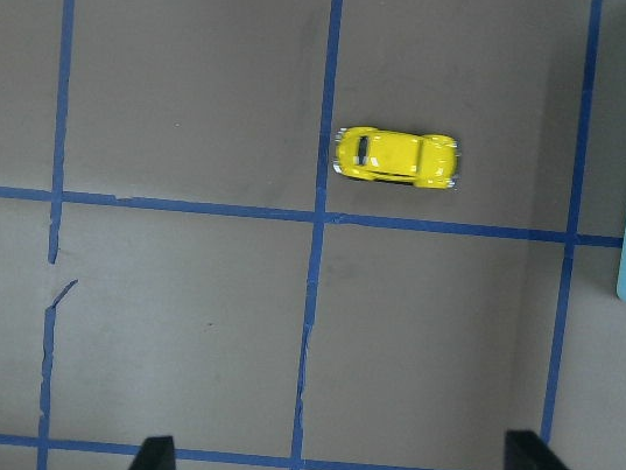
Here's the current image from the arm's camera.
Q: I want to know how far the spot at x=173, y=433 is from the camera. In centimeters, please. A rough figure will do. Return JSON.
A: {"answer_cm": 52}
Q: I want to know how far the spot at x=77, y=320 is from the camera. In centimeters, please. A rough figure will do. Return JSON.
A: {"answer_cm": 51}
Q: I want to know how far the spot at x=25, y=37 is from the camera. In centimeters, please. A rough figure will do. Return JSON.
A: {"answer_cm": 49}
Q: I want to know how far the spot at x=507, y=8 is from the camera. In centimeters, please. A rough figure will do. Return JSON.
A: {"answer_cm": 50}
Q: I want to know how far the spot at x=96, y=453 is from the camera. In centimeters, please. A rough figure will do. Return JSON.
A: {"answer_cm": 51}
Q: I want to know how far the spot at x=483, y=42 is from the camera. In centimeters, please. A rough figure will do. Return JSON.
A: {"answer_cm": 50}
